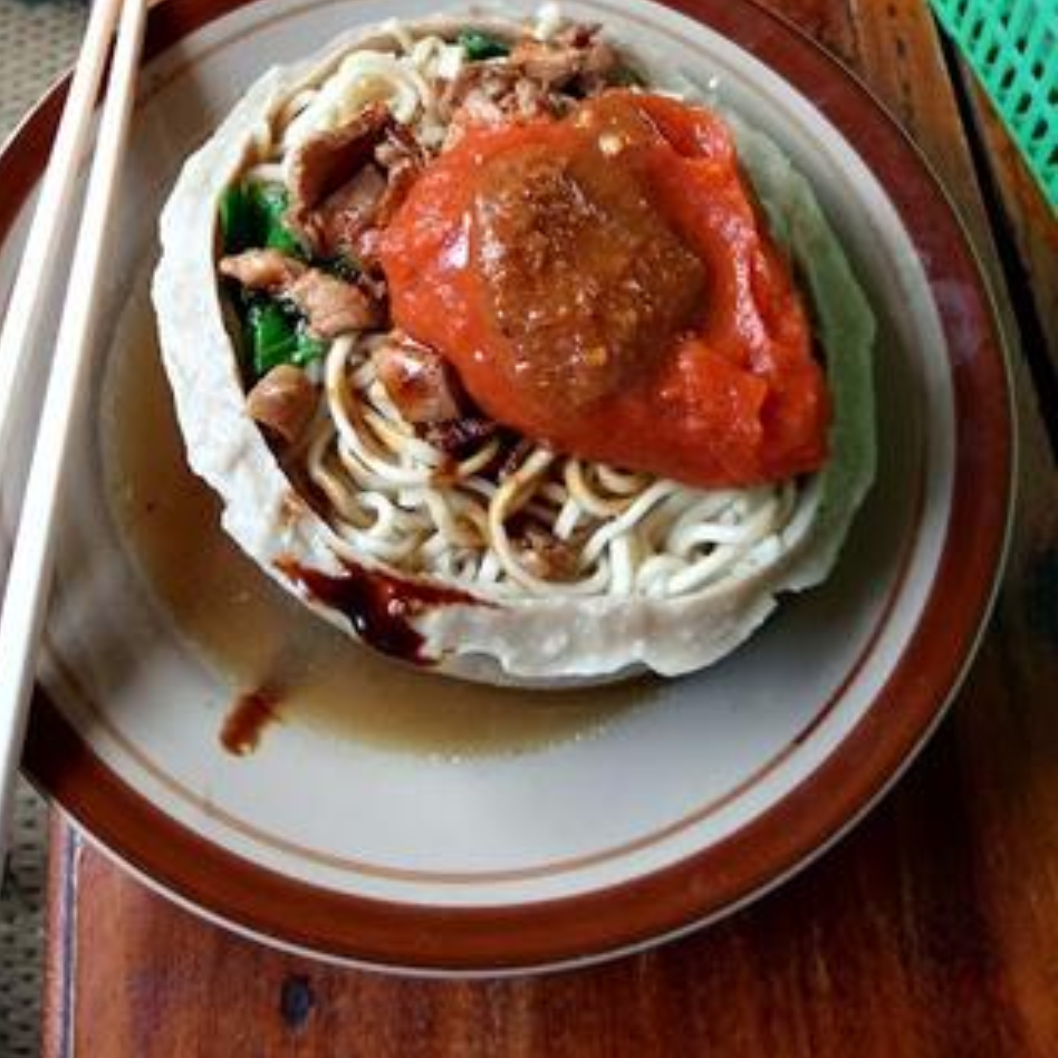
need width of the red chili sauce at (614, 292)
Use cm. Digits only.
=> 7.0
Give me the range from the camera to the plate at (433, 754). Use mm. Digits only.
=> 490
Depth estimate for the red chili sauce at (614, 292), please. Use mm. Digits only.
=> 479
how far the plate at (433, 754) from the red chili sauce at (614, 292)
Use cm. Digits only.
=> 9.6
